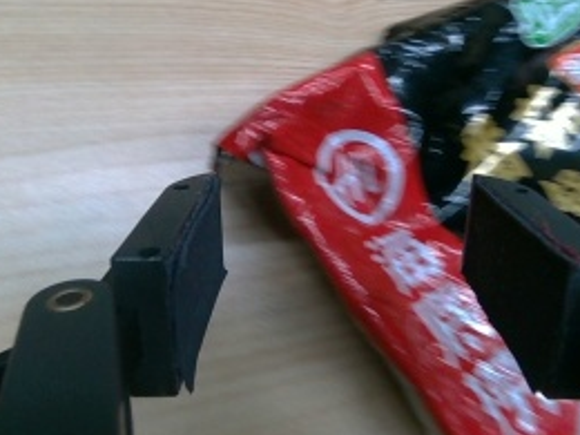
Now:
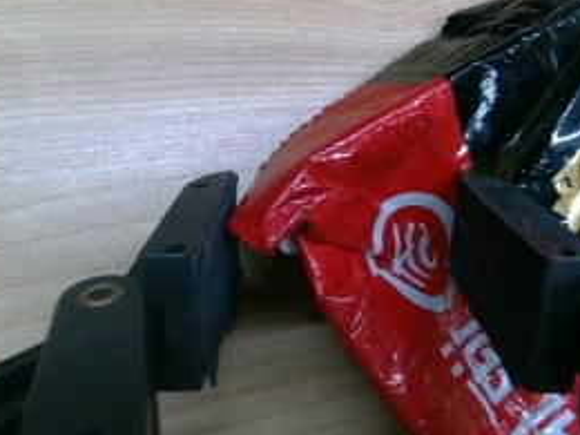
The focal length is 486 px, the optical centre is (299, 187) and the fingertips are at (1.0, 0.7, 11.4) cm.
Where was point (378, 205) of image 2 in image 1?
[326, 135]
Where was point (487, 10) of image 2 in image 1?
[413, 21]
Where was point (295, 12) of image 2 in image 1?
[270, 23]
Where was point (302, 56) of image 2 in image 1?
[274, 54]
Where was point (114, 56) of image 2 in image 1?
[134, 49]
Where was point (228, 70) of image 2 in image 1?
[217, 61]
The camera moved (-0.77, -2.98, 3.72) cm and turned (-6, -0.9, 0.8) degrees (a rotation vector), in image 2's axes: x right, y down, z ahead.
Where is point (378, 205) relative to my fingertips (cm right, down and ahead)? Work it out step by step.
Match in image 1: (326, 135)
Lens distortion: small
Corrected for the turn = (326, 135) rotated by (6, 0.9, -0.8) degrees = (333, 82)
Parallax in y = 82 - 205 = -123 px
Pixels from centre = 82 - 187 = -105 px
Depth = (focal length * move down - pixels from centre * move ahead) / parallax = (486 * (-2.98) - (-105) * 3.72) / (-123) = (-1448.28 - (-390.6)) / (-123) = -1057.68 / (-123) = 8.6 cm
Right of the camera = (x - centre x) * depth / focal length = (378 - 299) * 8.6 / 486 = 1.4 cm
Down from the camera = (y - centre y) * depth / focal length = (205 - 187) * 8.6 / 486 = 0.3 cm
From the fingertips = (right, down, depth) - fingertips = (1.4, 0.3, 8.6) - (1.0, 0.7, 11.4) = (0.4, -0.4, -2.8) cm
Would closing now pinch that exact spot? maybe
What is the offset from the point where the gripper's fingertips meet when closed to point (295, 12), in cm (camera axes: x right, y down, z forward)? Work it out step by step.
Match in image 1: (270, 23)
Lens distortion: small
Corrected for the turn = (270, 23) rotated by (6, 0.9, -0.8) degrees = (274, -35)
Parallax in y = -35 - 12 = -47 px
Pixels from centre = -35 - 187 = -222 px
Depth = (focal length * move down - pixels from centre * move ahead) / parallax = (486 * (-2.98) - (-222) * 3.72) / (-47) = (-1448.28 - (-825.84)) / (-47) = -622.44 / (-47) = 13.2 cm
Right of the camera = (x - centre x) * depth / focal length = (295 - 299) * 13.2 / 486 = -0.1 cm
Down from the camera = (y - centre y) * depth / focal length = (12 - 187) * 13.2 / 486 = -4.8 cm
From the fingertips = (right, down, depth) - fingertips = (-0.1, -4.8, 13.2) - (1.0, 0.7, 11.4) = (-1.1, -5.5, 1.8) cm
Would closing now pinch that exact spot? no
